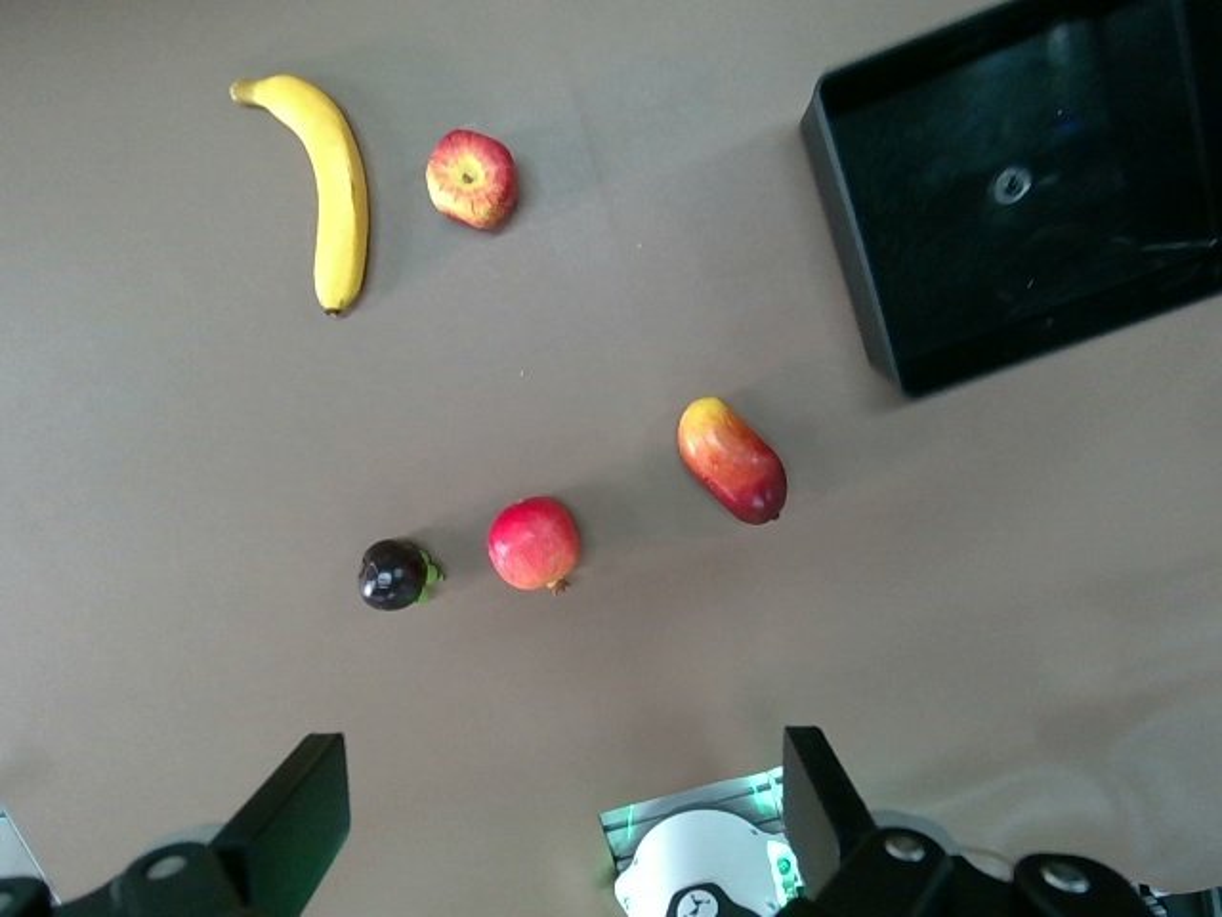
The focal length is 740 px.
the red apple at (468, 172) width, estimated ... 7.0cm.
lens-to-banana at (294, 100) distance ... 57.7cm.
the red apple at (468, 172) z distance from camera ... 55.7cm.
